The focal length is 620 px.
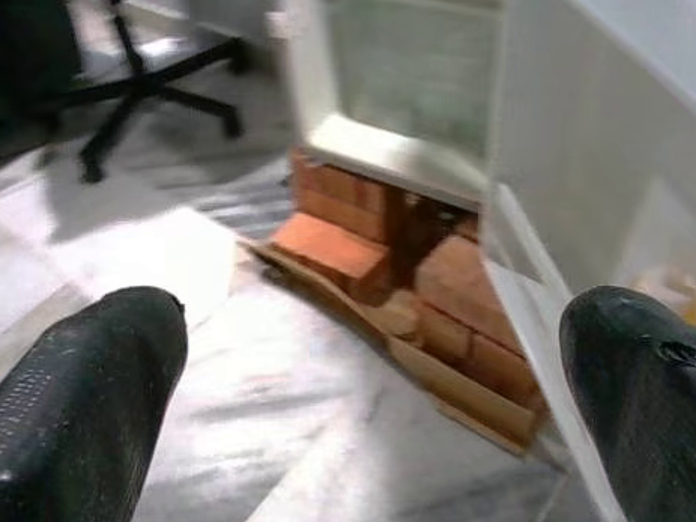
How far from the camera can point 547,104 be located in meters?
0.53

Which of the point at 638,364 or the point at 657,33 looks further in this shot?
the point at 657,33

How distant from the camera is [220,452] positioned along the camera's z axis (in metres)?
0.88

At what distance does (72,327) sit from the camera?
0.250 feet

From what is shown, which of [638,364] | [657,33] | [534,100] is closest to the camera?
[638,364]

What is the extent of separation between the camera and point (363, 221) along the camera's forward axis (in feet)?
3.41

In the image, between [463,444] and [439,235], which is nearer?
[463,444]

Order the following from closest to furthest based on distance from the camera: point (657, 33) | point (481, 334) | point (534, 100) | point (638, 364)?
point (638, 364) < point (657, 33) < point (534, 100) < point (481, 334)

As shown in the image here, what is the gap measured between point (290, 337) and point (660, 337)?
0.95 m

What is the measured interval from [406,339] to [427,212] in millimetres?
232

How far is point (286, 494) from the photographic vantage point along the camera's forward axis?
0.83 metres

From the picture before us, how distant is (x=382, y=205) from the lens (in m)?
0.98

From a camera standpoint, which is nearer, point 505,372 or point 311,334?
point 505,372

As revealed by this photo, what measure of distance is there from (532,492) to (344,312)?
0.40m

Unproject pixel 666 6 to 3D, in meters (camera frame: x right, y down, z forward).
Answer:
(0.194, -0.155, 0.380)

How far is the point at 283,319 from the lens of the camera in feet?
3.41

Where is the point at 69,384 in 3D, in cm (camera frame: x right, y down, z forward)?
(-3.0, 1.4, 6.6)

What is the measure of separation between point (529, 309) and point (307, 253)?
0.51 m

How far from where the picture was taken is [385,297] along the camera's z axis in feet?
3.41

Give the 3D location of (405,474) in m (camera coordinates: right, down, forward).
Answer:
(0.079, 0.294, 0.832)

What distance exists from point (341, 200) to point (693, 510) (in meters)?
0.98

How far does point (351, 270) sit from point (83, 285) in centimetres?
52.6

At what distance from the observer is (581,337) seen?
9.6cm
